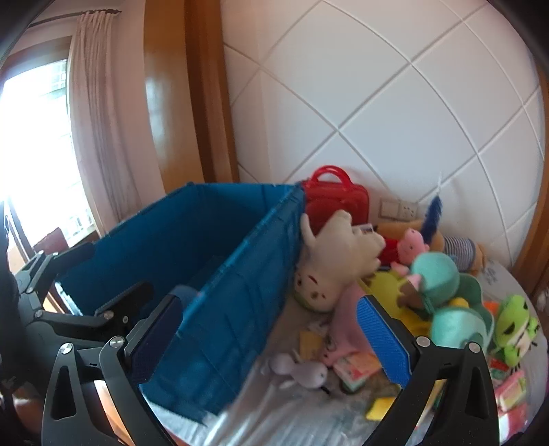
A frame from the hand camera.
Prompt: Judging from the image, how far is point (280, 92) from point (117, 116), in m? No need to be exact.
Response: Around 1.23m.

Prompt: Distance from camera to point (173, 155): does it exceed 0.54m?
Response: Yes.

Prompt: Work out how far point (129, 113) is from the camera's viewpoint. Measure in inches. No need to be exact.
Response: Around 41in.

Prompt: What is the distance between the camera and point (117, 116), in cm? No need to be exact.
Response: Around 105cm.

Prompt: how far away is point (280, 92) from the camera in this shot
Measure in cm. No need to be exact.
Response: Around 70cm.

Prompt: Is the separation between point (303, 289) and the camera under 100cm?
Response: Yes.

